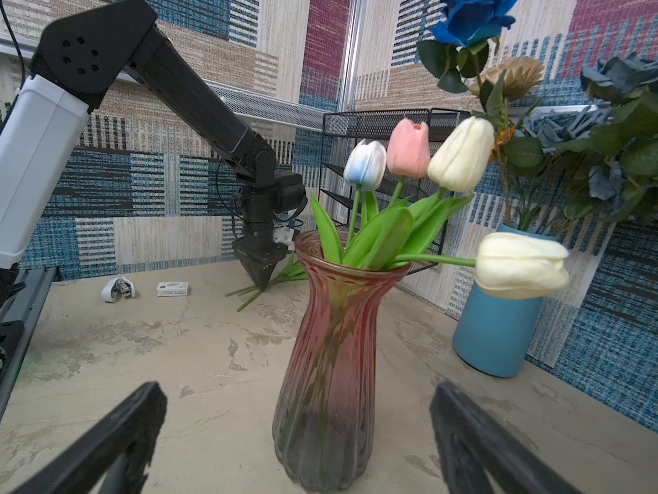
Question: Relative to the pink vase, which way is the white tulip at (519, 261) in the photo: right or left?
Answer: right

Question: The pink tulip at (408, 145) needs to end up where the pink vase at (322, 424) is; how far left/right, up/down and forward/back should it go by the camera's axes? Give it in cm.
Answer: left: 6.9, down: 22.5 and forward: 1.8

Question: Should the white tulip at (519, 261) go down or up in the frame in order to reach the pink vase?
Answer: down

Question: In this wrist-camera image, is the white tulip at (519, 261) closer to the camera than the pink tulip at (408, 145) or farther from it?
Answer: closer

